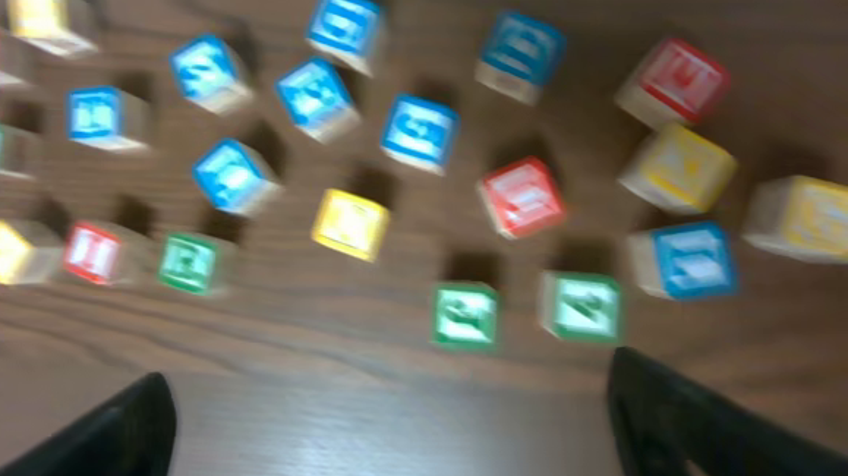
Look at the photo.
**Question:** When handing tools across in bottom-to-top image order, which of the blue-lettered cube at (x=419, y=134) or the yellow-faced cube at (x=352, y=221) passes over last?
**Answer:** the blue-lettered cube

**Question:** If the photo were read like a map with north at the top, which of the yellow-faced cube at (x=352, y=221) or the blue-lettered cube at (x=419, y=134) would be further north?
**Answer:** the blue-lettered cube

